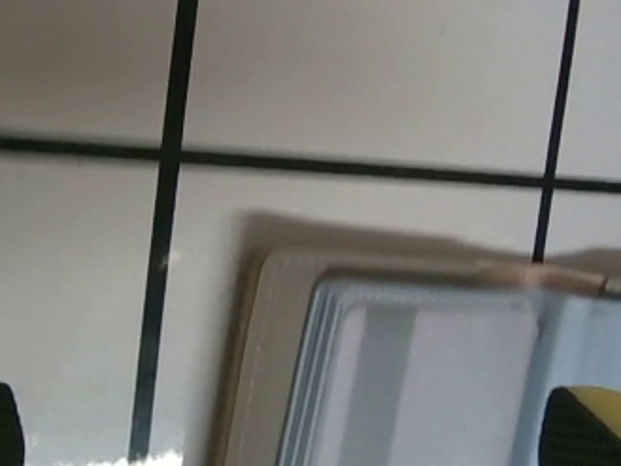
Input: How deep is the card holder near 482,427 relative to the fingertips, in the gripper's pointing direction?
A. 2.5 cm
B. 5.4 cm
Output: B
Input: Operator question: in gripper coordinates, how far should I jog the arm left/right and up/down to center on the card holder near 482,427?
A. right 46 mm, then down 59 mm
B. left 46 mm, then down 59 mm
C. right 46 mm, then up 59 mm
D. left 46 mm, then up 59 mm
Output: A
